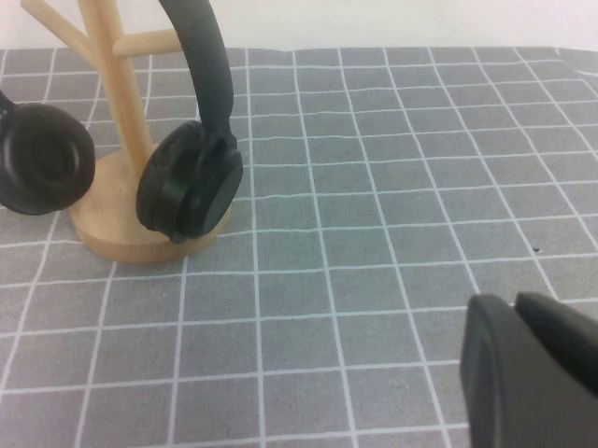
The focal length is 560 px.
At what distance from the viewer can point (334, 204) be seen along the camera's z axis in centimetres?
43.5

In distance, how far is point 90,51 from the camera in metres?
0.337

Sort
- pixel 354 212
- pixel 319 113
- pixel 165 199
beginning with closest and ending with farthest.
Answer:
pixel 165 199
pixel 354 212
pixel 319 113

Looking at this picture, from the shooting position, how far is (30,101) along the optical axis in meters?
0.540

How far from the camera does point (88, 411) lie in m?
0.307

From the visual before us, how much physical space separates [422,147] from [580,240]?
14.9 centimetres

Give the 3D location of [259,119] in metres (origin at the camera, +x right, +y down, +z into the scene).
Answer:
(-0.030, -0.103, 0.522)

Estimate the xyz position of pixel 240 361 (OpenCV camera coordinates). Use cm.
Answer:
(-3.0, 7.7, 33.0)

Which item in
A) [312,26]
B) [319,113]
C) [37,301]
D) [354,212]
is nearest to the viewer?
[37,301]

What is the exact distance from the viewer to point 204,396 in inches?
12.34

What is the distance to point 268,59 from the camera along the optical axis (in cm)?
60.1

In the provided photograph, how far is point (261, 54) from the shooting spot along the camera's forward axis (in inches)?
23.98

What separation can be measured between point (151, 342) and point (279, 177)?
17.8cm

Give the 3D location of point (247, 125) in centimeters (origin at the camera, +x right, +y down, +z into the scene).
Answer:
(-4.0, -9.6, 51.4)

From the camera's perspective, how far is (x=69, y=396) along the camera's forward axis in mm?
314

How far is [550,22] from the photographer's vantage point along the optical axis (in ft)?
2.029

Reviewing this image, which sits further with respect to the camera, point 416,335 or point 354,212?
point 354,212

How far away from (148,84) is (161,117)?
0.063 metres

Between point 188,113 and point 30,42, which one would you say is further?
point 30,42

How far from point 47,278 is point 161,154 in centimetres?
13.5

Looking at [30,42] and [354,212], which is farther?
[30,42]

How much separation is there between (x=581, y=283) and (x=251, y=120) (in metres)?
0.302

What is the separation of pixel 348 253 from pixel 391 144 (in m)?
0.142
